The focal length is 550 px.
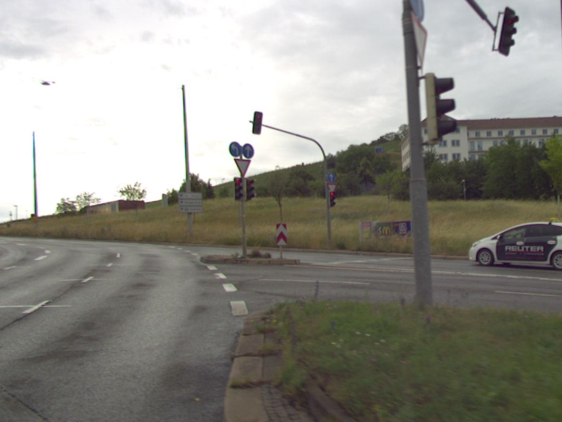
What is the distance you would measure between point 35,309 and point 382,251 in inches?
730

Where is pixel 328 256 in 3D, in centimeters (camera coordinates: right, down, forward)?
(252, 234, 2891)

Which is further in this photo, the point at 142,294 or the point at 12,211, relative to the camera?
the point at 12,211

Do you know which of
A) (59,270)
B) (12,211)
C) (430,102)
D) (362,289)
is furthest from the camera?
(12,211)

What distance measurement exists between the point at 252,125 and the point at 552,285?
1643 centimetres

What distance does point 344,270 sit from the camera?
20.4 metres

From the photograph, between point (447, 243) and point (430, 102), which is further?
point (447, 243)

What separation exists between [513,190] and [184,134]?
167ft

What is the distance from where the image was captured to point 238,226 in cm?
6038

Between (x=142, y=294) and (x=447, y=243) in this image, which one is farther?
(x=447, y=243)

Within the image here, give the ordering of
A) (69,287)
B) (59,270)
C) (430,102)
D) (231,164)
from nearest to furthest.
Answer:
(430,102)
(69,287)
(231,164)
(59,270)

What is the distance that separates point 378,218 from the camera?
53694mm

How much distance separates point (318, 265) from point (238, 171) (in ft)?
17.9

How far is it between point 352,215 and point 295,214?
10571mm

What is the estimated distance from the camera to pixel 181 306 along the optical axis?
11.1 metres

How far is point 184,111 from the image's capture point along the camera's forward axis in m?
44.4

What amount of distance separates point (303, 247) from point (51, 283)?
1626 centimetres

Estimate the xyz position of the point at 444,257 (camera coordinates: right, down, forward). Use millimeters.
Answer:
(7294, 2045, 23729)

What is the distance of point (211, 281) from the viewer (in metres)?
16.4

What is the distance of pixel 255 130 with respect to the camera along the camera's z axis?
26.6m

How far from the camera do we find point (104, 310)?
11141 millimetres

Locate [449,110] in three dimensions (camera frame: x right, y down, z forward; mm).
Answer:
(2099, -1218, 6643)

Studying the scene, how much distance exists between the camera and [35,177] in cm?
6994
